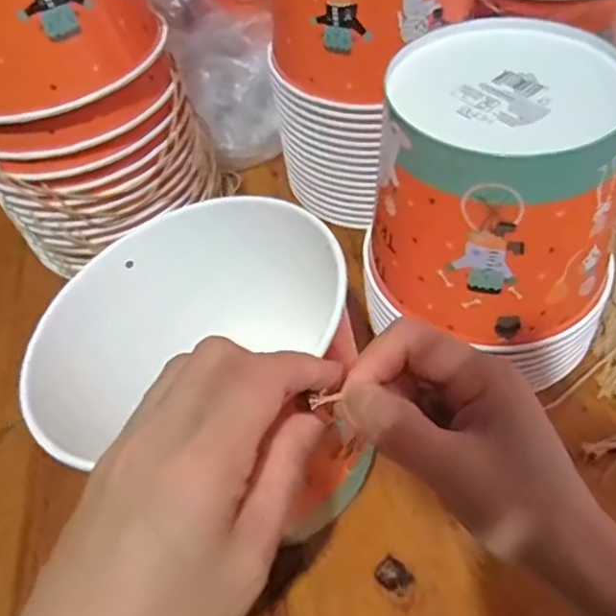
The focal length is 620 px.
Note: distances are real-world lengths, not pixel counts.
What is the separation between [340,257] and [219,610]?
6.25 inches

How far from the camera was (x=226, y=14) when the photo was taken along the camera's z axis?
1.838 ft

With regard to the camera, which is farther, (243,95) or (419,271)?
(243,95)

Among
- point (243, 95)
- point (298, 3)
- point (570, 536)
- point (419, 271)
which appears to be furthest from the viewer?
point (243, 95)

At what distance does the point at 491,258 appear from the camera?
0.322 m

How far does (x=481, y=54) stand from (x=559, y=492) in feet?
0.797

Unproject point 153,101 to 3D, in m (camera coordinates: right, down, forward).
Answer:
(-0.110, -0.148, 0.440)

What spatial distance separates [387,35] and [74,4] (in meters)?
0.194

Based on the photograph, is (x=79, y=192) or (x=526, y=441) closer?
(x=526, y=441)

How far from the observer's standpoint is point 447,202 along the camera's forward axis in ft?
1.024

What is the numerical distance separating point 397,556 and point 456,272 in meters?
0.166

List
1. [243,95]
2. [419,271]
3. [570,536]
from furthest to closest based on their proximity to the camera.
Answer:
[243,95] → [419,271] → [570,536]

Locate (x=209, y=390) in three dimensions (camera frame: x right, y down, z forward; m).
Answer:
(-0.033, 0.027, 0.212)

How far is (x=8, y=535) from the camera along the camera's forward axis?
0.408 metres

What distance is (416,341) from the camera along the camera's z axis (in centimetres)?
25.1

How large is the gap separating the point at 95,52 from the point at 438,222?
0.240 metres

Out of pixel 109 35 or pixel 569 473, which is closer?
pixel 569 473

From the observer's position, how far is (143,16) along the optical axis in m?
0.412

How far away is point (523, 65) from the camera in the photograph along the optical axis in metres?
0.337

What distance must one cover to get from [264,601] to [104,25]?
1.174ft

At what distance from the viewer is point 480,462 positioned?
232 millimetres

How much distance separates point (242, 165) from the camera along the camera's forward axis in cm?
57.9

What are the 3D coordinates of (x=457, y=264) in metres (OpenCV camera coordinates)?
(0.082, -0.024, 0.334)
